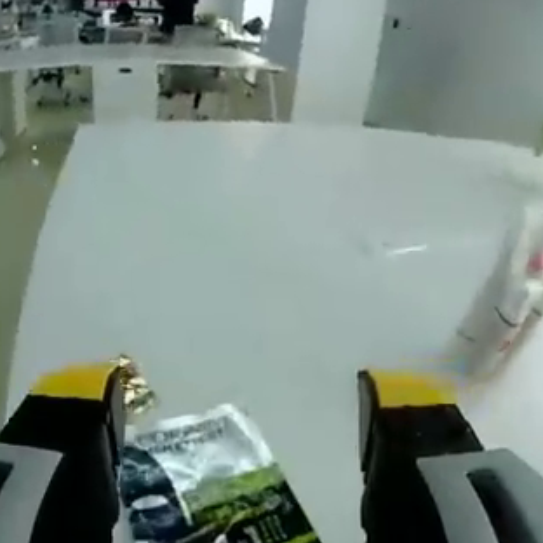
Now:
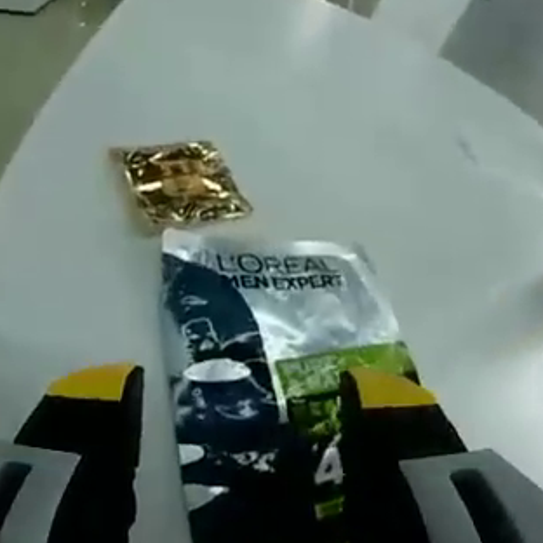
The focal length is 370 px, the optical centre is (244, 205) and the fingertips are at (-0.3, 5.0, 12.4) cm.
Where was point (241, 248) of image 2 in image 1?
[153, 428]
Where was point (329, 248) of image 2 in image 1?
[214, 413]
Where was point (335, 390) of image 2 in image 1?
[221, 502]
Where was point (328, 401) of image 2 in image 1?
[216, 509]
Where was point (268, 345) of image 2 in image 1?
[176, 484]
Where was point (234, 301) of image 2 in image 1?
[151, 463]
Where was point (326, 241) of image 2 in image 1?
[212, 408]
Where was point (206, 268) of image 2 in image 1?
[132, 446]
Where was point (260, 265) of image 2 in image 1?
[166, 436]
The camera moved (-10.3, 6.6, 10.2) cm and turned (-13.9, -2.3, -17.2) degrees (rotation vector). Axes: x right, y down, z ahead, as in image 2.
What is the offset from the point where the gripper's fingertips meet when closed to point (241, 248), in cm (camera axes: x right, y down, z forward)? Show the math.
In image 1: (153, 428)
Lens distortion: too large to triangulate
Depth by eye ≈ 19.0 cm
Right of the camera = (x - centre x) × depth / focal length = (241 - 244) × 19.0 / 370 = -0.2 cm
Down from the camera = (y - centre y) × depth / focal length = (248 - 205) × 19.0 / 370 = 2.2 cm
Offset = (right, down, depth) - fingertips = (-0.2, 2.2, 19.0) - (-0.3, 5.0, 12.4) = (0.1, -2.8, 6.6) cm
Would closing now pinch that exact spot? no
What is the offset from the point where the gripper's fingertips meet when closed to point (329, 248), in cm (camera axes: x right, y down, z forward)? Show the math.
In image 1: (214, 413)
Lens distortion: too large to triangulate
Depth by eye ≈ 21.3 cm
Right of the camera = (x - centre x) × depth / focal length = (329 - 244) × 21.3 / 370 = 4.9 cm
Down from the camera = (y - centre y) × depth / focal length = (248 - 205) × 21.3 / 370 = 2.5 cm
Offset = (right, down, depth) - fingertips = (4.9, 2.5, 21.3) - (-0.3, 5.0, 12.4) = (5.2, -2.5, 8.9) cm
Would closing now pinch that exact spot? no
